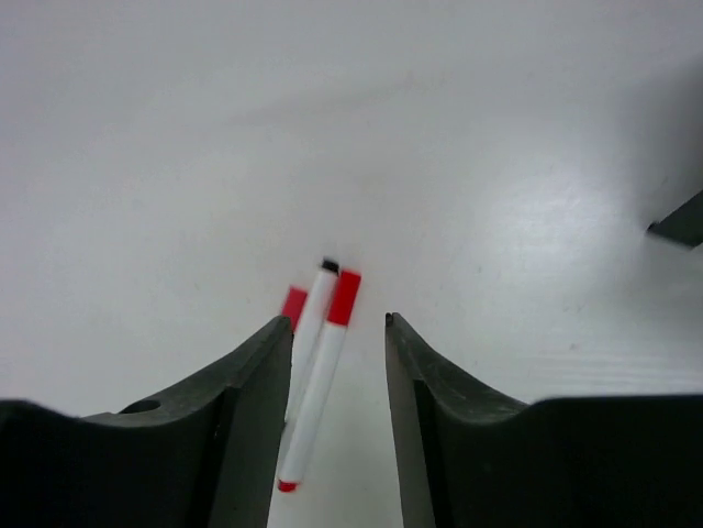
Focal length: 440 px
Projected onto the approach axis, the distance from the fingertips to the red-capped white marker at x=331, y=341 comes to four centimetres.
